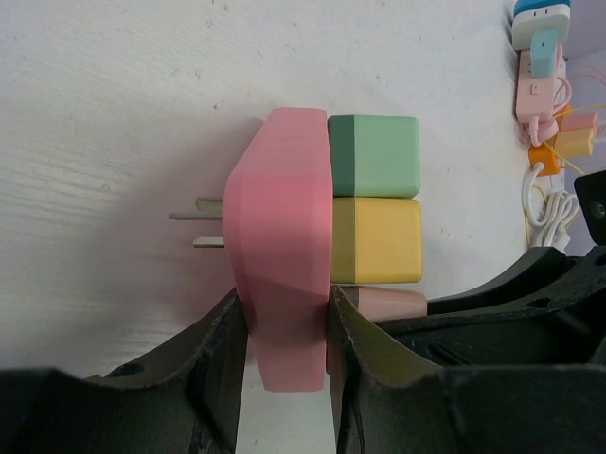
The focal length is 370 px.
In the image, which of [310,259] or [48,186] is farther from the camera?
[48,186]

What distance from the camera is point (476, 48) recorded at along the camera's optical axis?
17.15 inches

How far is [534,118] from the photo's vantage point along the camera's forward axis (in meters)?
0.500

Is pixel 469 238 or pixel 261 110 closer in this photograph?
pixel 261 110

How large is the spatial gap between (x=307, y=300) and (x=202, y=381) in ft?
0.163

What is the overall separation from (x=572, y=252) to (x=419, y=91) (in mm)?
580

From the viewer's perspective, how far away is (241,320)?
4.90 inches

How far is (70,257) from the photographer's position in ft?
0.498

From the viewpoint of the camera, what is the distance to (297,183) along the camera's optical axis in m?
0.102

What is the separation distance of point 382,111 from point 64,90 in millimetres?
224

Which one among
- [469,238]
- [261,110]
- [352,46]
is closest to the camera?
[261,110]

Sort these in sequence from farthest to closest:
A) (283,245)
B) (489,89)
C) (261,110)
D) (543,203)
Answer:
(543,203), (489,89), (261,110), (283,245)

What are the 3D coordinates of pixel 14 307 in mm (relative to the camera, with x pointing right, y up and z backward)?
(-112, -30, -139)

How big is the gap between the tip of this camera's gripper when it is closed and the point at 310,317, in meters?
0.023

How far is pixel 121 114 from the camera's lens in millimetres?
167

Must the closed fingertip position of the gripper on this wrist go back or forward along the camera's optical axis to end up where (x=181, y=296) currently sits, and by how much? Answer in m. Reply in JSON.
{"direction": "forward", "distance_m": 0.035}

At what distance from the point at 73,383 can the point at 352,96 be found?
10.74 inches

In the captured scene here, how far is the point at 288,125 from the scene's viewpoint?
15.5cm

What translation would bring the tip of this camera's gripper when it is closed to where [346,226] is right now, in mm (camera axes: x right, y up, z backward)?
(25, 26, -23)

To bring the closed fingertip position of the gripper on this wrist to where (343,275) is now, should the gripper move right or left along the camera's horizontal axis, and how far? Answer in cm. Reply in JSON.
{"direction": "right", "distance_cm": 2.4}

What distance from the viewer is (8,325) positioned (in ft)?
0.452

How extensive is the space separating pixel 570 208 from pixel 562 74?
302mm

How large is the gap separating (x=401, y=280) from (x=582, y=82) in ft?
2.817

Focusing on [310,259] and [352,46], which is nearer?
[310,259]

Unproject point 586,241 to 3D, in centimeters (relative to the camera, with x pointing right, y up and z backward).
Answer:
(53.4, -2.2, -70.3)

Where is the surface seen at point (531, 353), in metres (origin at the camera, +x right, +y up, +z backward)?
(0.092, -0.051, -0.152)

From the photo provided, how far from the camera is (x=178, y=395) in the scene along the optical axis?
0.204 ft
